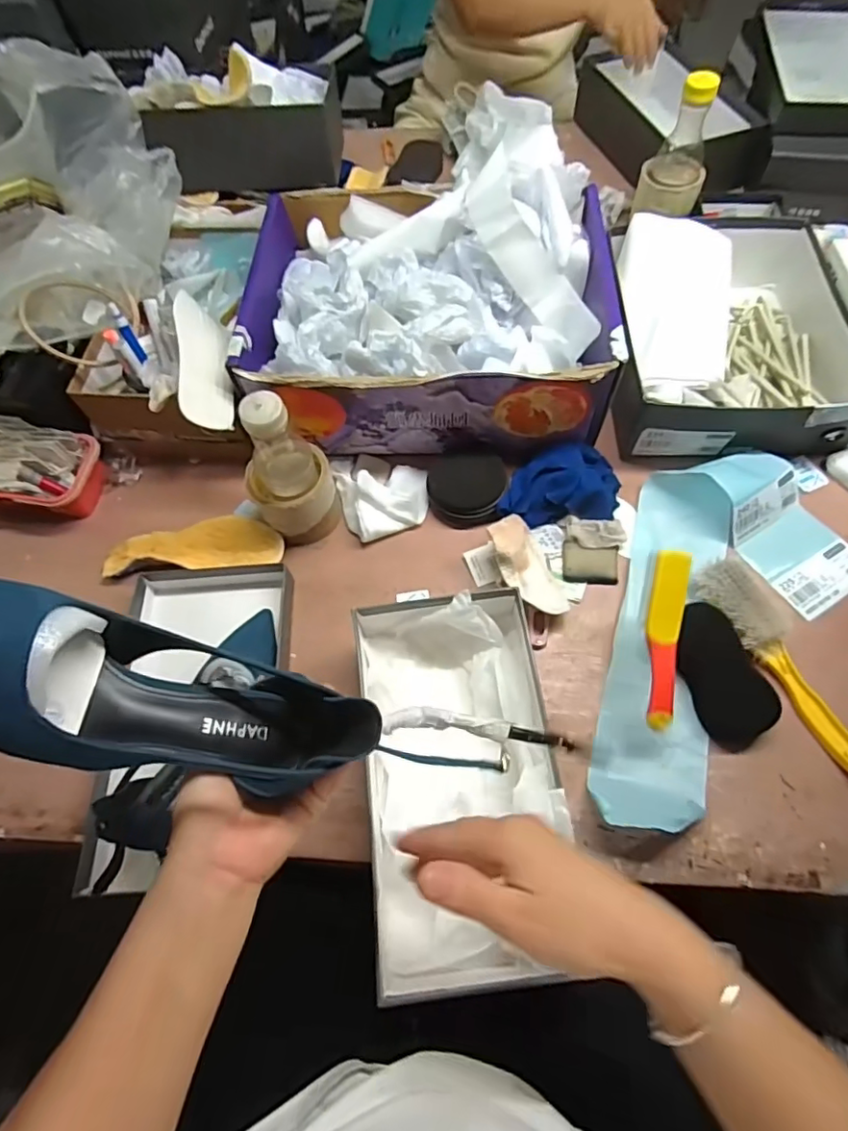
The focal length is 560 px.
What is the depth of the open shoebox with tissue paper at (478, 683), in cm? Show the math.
Edges: (459, 593), (486, 991)
Physical span across the view: about 34.3 cm
Span in the image = sqrt((486 - 459)^2 + (991 - 593)^2) = 399 px
Depth = focal length * physical span / span in the image = 560 * 34.3 / 399 = 48.1 cm
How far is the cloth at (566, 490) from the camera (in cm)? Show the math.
Edges: (498, 502), (619, 489)
Physical span across the view: about 13.8 cm
Span in the image = sqrt((619 - 498)^2 + (502 - 489)^2) = 122 px
Depth = focal length * physical span / span in the image = 560 * 13.8 / 122 = 63.3 cm
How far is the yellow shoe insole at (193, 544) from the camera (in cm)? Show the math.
Edges: (107, 556), (284, 540)
Physical span across the view: about 20.4 cm
Span in the image = sqrt((284 - 107)^2 + (556 - 540)^2) = 178 px
Depth = focal length * physical span / span in the image = 560 * 20.4 / 178 = 64.2 cm
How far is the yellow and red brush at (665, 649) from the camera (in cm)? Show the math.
Edges: (673, 550), (651, 728)
Physical span across the view: about 15.8 cm
Span in the image = sqrt((673 - 651)^2 + (728 - 550)^2) = 179 px
Depth = focal length * physical span / span in the image = 560 * 15.8 / 179 = 49.4 cm
